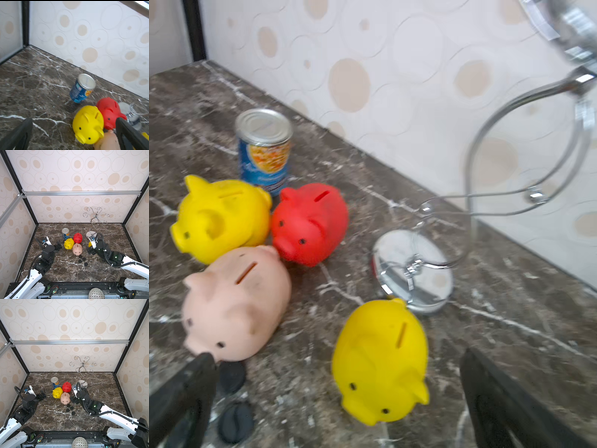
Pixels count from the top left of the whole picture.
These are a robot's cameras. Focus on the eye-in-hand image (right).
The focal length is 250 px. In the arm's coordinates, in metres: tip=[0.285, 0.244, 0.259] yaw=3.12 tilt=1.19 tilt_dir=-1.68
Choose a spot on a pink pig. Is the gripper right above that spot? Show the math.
Pink pig: pixel (233, 302)
Going straight down, the gripper lands at: (287, 424)
Offset right in the picture ≈ -0.070 m
Offset up in the picture ≈ 0.078 m
Picture right, in the arm's axes = (cos(yaw), sin(yaw)) = (cos(3.12), sin(3.12)) = (-1.000, 0.022)
Picture up, in the arm's axes = (-sin(yaw), cos(yaw)) = (-0.022, -1.000)
Move = offset right × picture right + offset up × picture up = -0.070 × (-1.000, 0.022) + 0.078 × (-0.022, -1.000) = (0.068, -0.080) m
New position = tip + move = (0.285, 0.244) + (0.068, -0.080) = (0.353, 0.164) m
Distance to move = √(0.068² + (-0.080)²) = 0.105 m
Lined up (within 0.02 m)? 0.105 ≥ 0.02, so no
